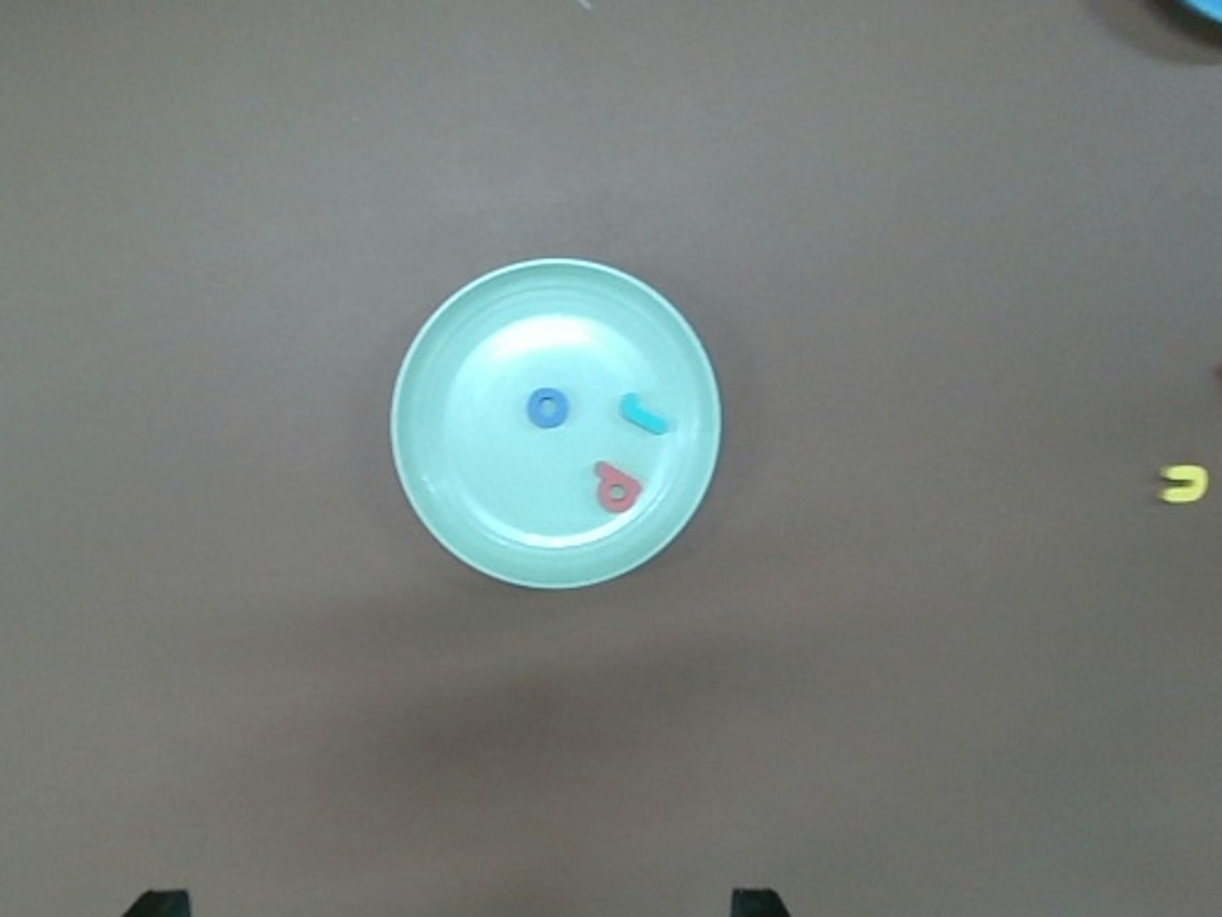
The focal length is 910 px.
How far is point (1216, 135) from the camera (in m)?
0.538
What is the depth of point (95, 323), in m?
0.561
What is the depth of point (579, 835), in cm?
63.3
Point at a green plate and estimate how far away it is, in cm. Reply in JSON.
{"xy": [553, 436], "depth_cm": 57.2}
